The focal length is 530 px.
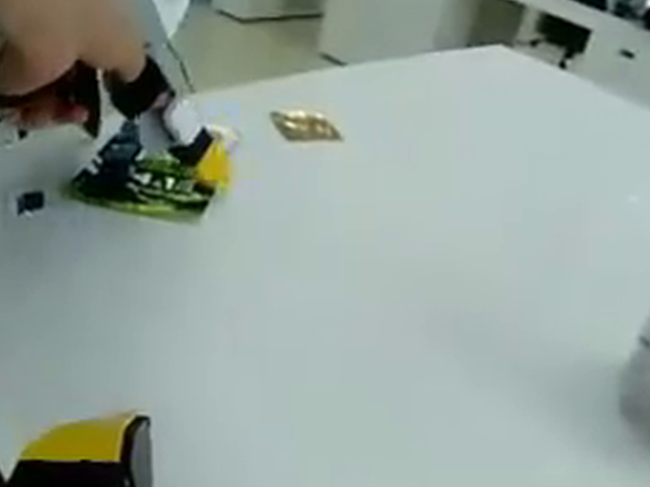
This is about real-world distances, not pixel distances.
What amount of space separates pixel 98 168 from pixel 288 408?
0.263m

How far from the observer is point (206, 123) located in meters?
0.512

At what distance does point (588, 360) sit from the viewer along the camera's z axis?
1.027ft

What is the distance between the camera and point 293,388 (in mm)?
274

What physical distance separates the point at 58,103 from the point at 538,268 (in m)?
0.370

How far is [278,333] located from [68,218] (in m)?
0.181

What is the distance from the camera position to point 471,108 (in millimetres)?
681

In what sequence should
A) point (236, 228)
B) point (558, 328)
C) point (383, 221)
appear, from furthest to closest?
point (383, 221) > point (236, 228) > point (558, 328)

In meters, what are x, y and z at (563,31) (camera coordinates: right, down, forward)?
(1.604, -1.455, 3.138)

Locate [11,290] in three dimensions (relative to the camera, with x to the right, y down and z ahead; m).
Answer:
(-0.197, 0.034, 0.287)

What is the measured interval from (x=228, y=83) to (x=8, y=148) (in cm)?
221.3

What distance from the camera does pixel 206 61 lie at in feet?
8.919

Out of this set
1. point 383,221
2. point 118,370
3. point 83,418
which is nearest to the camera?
point 83,418

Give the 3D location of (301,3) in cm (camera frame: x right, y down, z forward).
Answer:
(-22.8, -177.6, 367.3)

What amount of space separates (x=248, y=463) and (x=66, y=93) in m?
0.242

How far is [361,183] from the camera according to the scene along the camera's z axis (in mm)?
461

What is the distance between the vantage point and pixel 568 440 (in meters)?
0.259

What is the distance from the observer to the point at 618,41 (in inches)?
75.62

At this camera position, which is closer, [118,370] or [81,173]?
[118,370]

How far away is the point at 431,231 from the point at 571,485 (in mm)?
233

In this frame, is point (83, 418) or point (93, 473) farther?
point (83, 418)

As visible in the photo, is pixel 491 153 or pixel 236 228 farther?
pixel 491 153

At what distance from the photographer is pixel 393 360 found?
0.299 m
